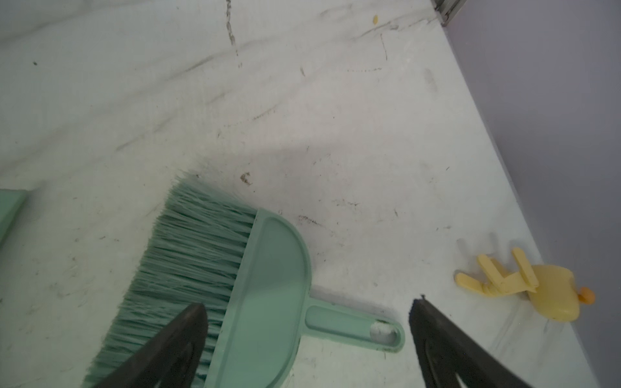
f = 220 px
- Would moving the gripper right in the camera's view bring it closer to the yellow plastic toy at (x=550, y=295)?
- Yes
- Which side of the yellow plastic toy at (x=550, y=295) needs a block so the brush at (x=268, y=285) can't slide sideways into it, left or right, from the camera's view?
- Left
